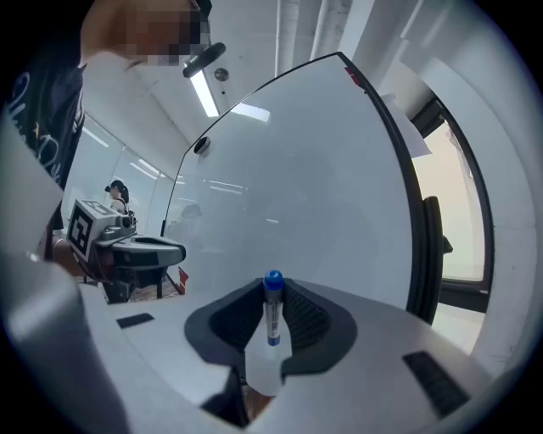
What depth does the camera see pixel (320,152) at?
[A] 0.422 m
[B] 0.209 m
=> B
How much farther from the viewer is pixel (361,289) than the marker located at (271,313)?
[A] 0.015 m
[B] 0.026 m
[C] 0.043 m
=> B
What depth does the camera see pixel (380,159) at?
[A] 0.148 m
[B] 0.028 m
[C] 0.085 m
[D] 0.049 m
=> A
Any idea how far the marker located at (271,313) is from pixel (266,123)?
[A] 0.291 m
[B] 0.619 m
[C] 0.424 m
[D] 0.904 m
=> C
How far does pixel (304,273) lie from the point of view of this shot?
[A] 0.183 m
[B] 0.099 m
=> A
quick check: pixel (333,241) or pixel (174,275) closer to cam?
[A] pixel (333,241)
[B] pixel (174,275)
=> A
